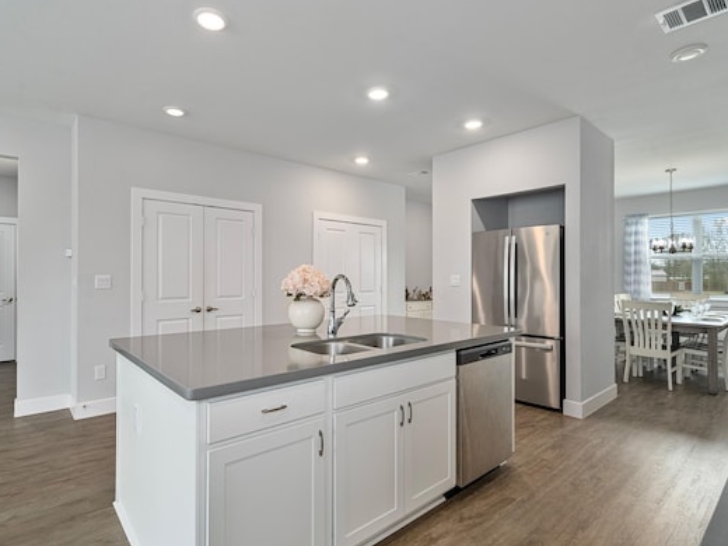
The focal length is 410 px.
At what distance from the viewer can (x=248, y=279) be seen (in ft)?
15.3

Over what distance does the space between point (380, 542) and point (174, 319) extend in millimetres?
3045

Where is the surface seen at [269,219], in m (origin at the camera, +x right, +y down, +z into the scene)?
(-1.15, -0.65, 4.90)

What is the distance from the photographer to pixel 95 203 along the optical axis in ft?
11.9

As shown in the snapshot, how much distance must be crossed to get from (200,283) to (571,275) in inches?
143

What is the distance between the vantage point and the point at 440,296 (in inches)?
192

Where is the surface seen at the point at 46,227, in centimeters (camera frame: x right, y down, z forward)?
(-301, -43, 373)

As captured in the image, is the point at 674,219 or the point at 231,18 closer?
the point at 231,18

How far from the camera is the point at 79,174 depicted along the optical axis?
11.7 ft

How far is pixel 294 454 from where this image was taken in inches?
61.6

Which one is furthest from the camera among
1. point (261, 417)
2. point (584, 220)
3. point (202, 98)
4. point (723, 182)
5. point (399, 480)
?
point (723, 182)

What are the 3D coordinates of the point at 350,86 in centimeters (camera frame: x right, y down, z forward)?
(-11, -141, 311)

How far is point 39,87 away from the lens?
300cm

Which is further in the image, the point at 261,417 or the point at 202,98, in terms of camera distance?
the point at 202,98

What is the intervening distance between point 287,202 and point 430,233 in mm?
4067

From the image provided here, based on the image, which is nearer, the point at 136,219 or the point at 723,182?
the point at 136,219

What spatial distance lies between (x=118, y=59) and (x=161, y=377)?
2328 mm

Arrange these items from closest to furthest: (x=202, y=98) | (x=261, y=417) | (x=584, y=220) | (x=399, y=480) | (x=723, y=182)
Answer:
1. (x=261, y=417)
2. (x=399, y=480)
3. (x=202, y=98)
4. (x=584, y=220)
5. (x=723, y=182)

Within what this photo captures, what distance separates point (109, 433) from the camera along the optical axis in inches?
127

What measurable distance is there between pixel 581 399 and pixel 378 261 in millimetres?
3219

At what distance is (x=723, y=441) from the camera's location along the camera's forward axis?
331cm

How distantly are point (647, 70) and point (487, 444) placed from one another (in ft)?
9.07

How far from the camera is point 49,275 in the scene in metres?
3.74
